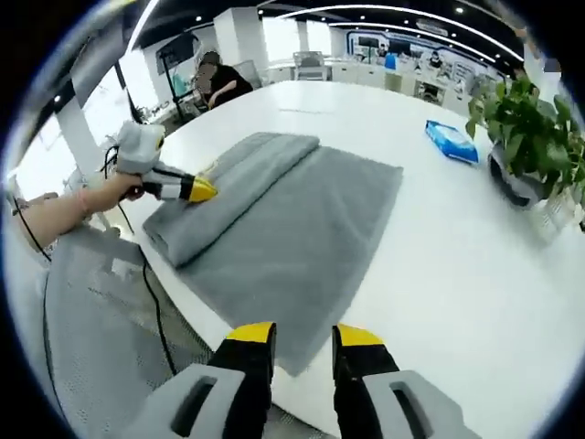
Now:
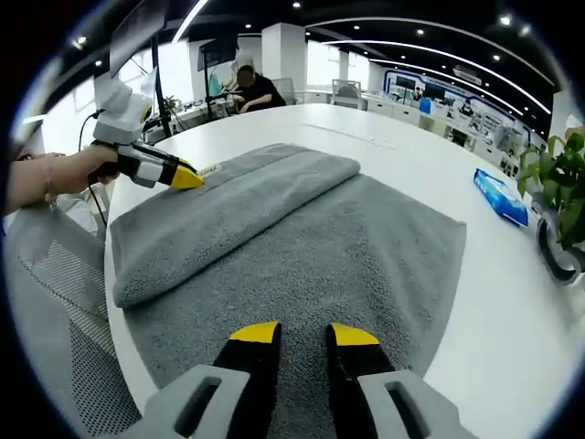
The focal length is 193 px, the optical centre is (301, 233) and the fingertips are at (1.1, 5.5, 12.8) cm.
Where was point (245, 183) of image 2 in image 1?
[239, 169]
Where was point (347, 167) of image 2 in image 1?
[309, 143]
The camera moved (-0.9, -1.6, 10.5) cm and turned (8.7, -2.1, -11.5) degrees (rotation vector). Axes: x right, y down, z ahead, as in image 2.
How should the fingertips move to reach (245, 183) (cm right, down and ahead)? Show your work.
Same point in image 1: (239, 169)
Lens distortion: too large to triangulate
Depth: about 23.9 cm
Right of the camera: about -7.3 cm
Down from the camera: about -6.5 cm
Offset = (right, down, depth) - fingertips = (-7.3, -6.5, 23.9) - (1.1, 5.5, 12.8) = (-8.4, -12.0, 11.1) cm
Between the fingers? no
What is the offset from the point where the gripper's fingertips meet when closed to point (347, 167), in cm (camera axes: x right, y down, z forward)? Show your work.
Same point in image 1: (309, 143)
Lens distortion: small
With the camera's turn undone = (309, 143) rotated by (-8.7, 2.1, 11.5) degrees = (329, 180)
Parallax in x = 329 - 347 = -18 px
Pixels from centre = 329 - 301 = 28 px
Depth = (focal length * move right - pixels from centre * move ahead) / parallax = (193 * (-0.9) - 28 * 10.5) / (-18) = (-173.7 - 294) / (-18) = -467.7 / (-18) = 26.0 cm
Right of the camera: about 6.7 cm
Down from the camera: about -9.4 cm
Offset = (right, down, depth) - fingertips = (6.7, -9.4, 26.0) - (1.1, 5.5, 12.8) = (5.6, -14.9, 13.2) cm
Between the fingers? no
